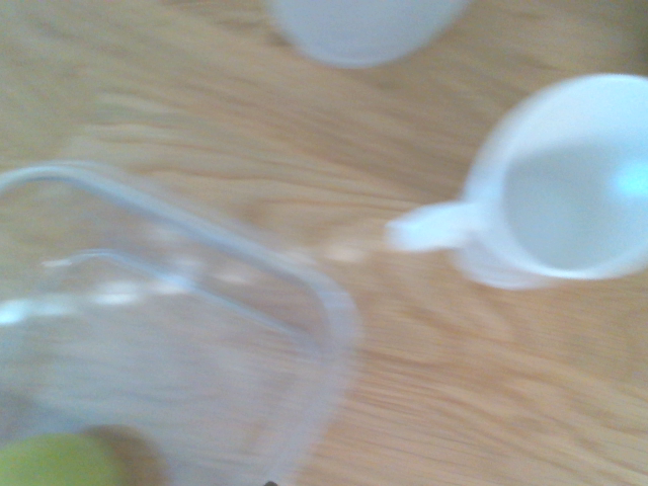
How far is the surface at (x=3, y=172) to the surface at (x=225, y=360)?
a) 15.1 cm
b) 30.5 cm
a)
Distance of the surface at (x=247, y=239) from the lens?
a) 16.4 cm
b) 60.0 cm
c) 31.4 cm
c)
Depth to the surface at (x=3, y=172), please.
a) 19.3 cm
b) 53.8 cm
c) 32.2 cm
c)
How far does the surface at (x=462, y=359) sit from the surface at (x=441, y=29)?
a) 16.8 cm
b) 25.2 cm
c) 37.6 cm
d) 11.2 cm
a)
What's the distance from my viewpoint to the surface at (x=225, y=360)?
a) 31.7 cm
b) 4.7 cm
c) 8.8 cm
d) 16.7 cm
a)
